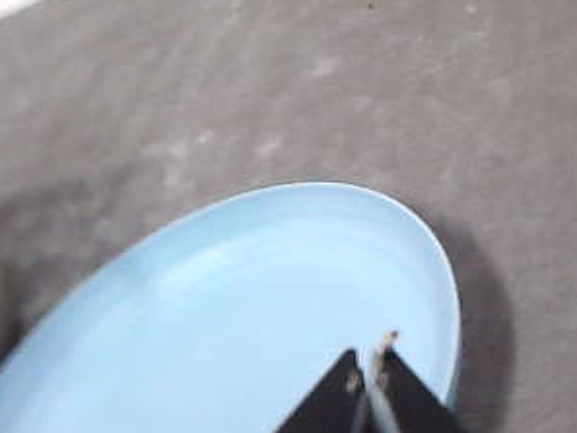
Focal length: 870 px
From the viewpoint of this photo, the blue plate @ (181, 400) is 325 mm away.
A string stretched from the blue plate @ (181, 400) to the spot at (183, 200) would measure 137 mm.
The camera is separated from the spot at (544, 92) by 353 mm.
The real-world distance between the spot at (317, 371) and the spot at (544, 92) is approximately 151 mm.
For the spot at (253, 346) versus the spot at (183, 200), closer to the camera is the spot at (253, 346).
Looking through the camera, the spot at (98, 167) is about 512 mm away.
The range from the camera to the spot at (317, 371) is 301 mm.
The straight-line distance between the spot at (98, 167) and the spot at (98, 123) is 59 mm.
